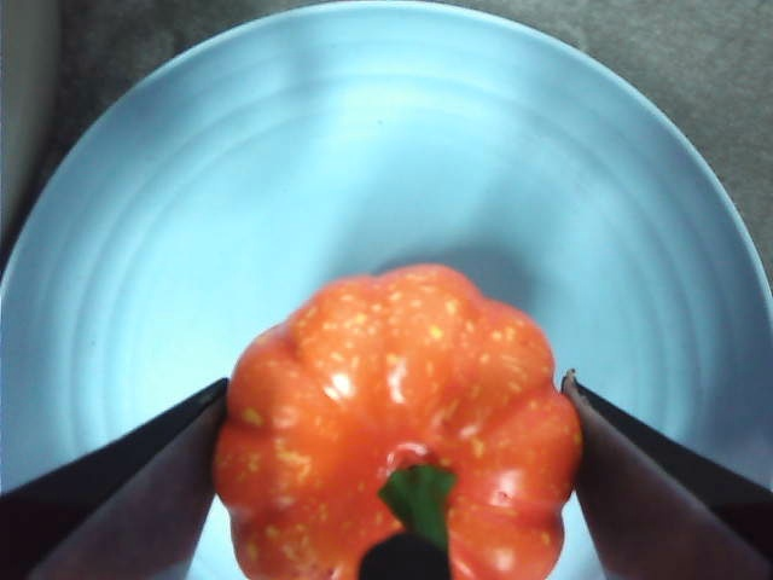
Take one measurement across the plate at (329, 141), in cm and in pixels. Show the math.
True size ≈ 18.8 cm
Edge pixels: (16, 246), (751, 242)
Apparent size = √((751 - 16)² + (246 - 242)²) = 735 px
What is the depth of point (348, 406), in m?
0.100
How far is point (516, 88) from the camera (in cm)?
15.0
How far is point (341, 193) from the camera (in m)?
0.165
